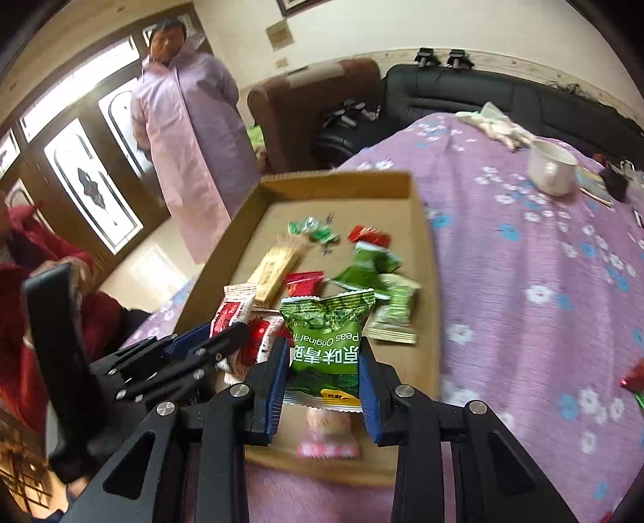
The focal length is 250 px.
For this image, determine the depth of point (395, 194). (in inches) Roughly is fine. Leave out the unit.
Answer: 12
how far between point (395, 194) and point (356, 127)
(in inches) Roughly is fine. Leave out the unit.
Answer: 45
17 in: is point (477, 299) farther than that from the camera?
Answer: nope
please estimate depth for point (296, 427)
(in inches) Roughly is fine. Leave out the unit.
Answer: 6
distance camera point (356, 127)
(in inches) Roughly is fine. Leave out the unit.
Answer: 48
